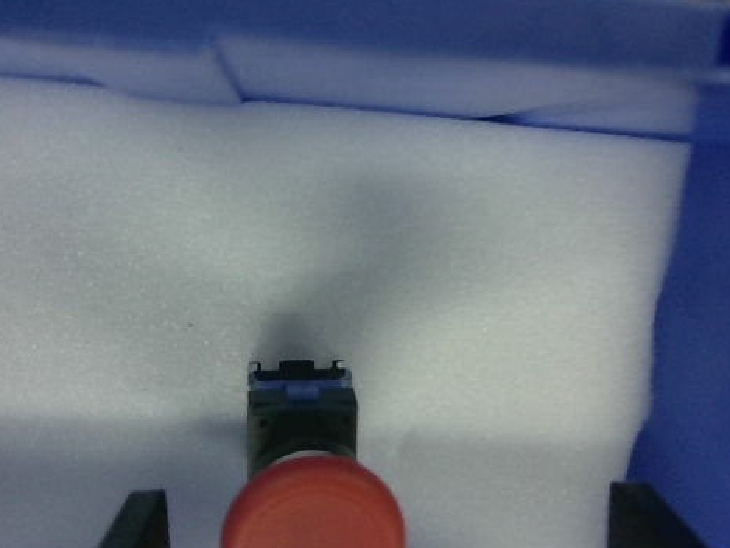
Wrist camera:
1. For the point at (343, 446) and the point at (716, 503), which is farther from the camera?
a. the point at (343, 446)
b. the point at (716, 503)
b.
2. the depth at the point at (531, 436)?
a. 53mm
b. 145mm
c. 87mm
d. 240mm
d.
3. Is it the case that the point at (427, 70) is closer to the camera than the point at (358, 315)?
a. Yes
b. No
a.
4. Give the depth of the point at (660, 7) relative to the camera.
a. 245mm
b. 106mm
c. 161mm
b.
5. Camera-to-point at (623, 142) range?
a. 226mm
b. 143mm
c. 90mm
a.
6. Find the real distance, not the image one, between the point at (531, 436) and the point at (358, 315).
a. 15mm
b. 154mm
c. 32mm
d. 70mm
d.
